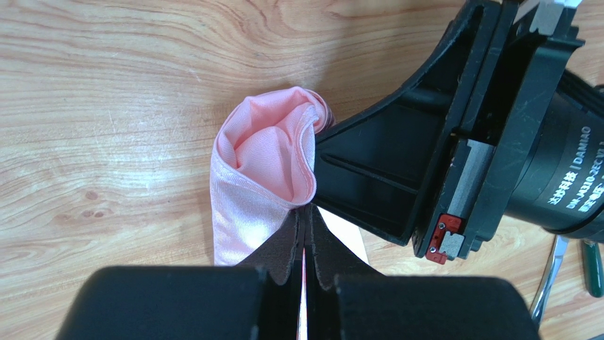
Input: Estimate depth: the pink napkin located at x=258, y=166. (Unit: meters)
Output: ~0.150 m
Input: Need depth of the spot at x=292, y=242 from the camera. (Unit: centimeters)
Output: ~9.5 cm
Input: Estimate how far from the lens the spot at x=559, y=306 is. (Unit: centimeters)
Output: ~31.2 cm
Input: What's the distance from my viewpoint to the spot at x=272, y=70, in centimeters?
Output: ~16.3 cm
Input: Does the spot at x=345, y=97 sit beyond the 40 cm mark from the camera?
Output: no
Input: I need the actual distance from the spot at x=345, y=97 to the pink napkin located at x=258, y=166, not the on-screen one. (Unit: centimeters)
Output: ~6.7 cm
